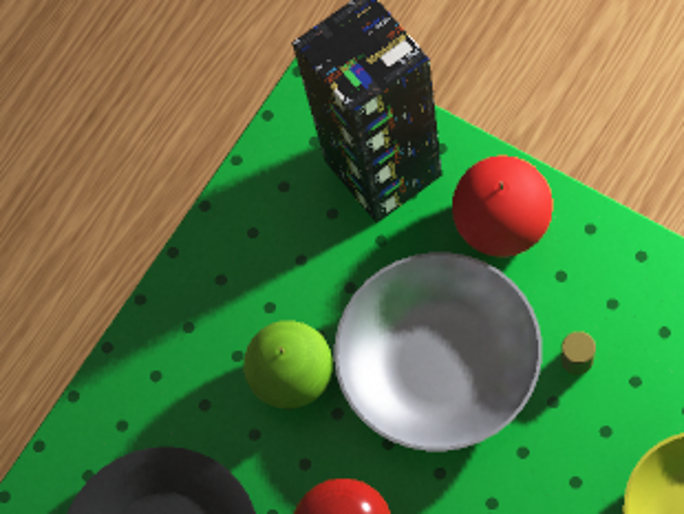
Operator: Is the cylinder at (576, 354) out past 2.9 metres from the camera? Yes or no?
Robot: no
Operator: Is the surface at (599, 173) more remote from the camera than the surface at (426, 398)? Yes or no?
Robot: yes
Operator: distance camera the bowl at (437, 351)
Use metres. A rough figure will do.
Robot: 1.3 metres
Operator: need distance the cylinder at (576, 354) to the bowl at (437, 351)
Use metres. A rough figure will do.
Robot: 0.1 metres
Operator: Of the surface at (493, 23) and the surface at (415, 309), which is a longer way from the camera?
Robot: the surface at (493, 23)
